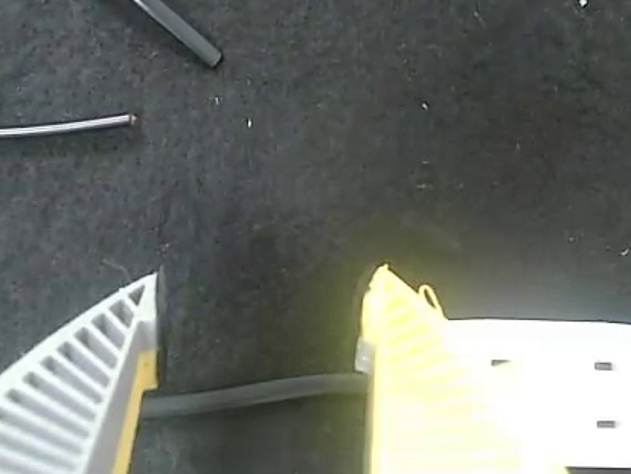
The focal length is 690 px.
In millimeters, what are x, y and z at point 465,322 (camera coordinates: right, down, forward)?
(33, 19, 162)

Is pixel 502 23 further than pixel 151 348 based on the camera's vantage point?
Yes

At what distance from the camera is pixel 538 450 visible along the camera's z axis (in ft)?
0.311

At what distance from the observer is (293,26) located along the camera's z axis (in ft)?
0.561

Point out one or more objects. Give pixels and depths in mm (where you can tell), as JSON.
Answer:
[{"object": "white outlet socket", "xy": [573, 390], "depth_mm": 156}, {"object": "black cable", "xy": [255, 393]}]

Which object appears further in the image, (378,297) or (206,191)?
(206,191)

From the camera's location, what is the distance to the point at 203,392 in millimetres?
157

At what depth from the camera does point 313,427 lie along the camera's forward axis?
161 millimetres

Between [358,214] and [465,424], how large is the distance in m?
0.077

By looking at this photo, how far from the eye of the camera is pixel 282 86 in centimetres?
16.8

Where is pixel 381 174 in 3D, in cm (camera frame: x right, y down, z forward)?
(1.6, -1.5, 17.1)

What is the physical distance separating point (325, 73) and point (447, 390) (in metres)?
0.092

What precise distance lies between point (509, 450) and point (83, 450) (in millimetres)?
54

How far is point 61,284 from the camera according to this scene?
0.153 meters

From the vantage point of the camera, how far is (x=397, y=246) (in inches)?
6.69

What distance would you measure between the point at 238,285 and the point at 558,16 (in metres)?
0.109

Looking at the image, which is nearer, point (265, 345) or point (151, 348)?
point (151, 348)

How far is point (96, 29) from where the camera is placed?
0.526 ft
